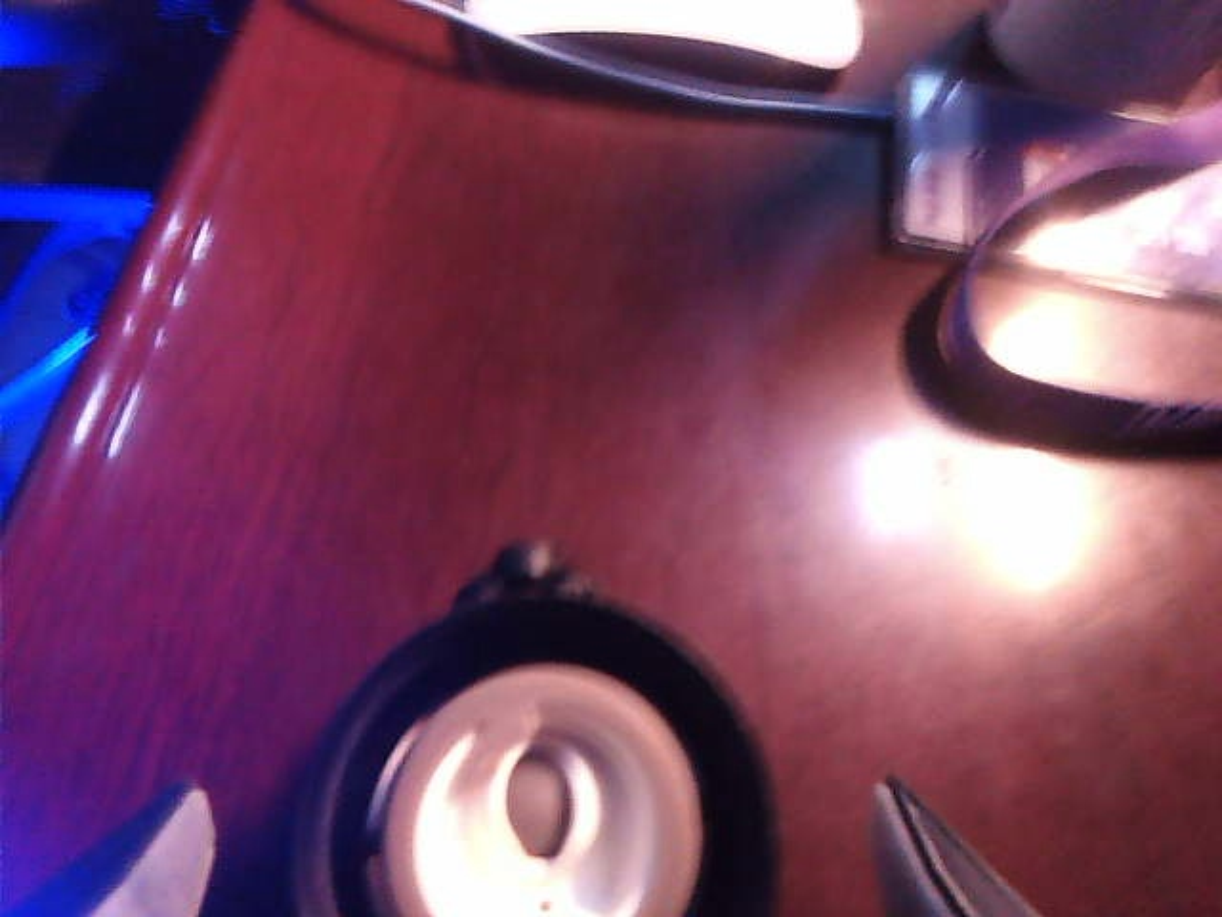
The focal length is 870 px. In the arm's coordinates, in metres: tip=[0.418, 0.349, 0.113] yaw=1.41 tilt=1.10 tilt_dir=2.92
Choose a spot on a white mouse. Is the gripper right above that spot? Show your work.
White mouse: at (816, 33)
Spot straight below the gripper: (534, 825)
Offset right in the picture ≈ 0.063 m
Offset up in the picture ≈ 0.213 m
Picture right, in the arm's axes = (cos(yaw), sin(yaw)) = (cos(1.41), sin(1.41)) = (0.160, 0.987)
Picture up, in the arm's axes = (-sin(yaw), cos(yaw)) = (-0.987, 0.160)
Move = offset right * picture right + offset up * picture up = 0.063 * (0.160, 0.987) + 0.213 * (-0.987, 0.160) = (-0.200, 0.096) m
New position = tip + move = (0.418, 0.349) + (-0.200, 0.096) = (0.218, 0.445) m
Length of the move = sqrt((-0.200)^2 + 0.096^2) = 0.222 m
Lined up (within 0.02 m)? 0.222 >= 0.02, so no
